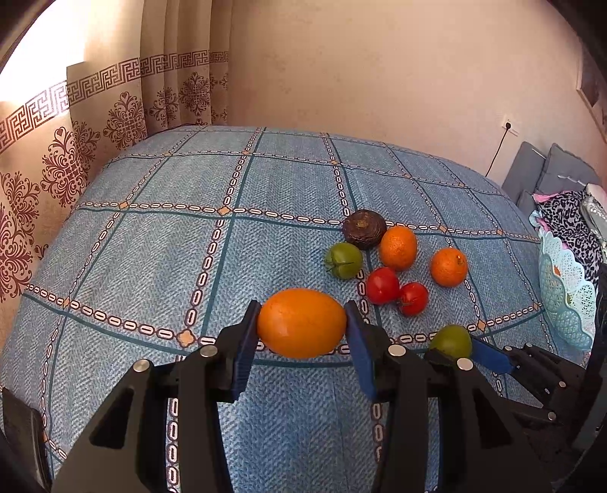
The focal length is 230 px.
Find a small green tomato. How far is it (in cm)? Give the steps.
Position in the image: (344, 260)
Edge pixels: (333, 276), (354, 246)
Apparent size = √((354 − 333)² + (276 − 246)²) = 37 px
Actual size ≈ 2.9 cm
Depth = focal length × actual size ÷ apparent size = 230 × 2.9 ÷ 37 = 18.0 cm
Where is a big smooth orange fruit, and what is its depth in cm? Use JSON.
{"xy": [301, 322], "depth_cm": 10.0}
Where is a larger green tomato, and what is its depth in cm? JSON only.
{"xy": [451, 340], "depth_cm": 13.0}
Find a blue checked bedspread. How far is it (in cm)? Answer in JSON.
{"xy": [151, 258], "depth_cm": 17.0}
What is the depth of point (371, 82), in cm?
81.0
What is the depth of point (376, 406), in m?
0.12
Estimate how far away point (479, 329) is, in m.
0.16
